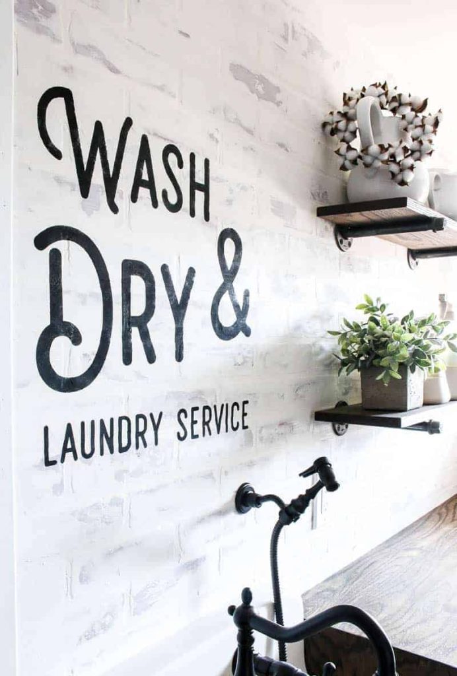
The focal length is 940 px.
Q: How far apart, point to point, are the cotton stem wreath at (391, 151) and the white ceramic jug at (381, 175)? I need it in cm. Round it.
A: About 7cm, straight-line.
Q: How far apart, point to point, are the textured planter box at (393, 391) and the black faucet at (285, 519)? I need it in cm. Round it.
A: About 42cm, straight-line.
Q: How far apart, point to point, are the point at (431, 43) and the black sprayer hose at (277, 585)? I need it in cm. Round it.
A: About 137cm, straight-line.
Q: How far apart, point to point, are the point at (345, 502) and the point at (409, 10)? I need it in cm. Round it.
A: About 116cm, straight-line.
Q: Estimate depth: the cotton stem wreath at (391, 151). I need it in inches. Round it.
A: Its depth is about 80in.
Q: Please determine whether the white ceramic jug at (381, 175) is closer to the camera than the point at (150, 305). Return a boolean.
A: False
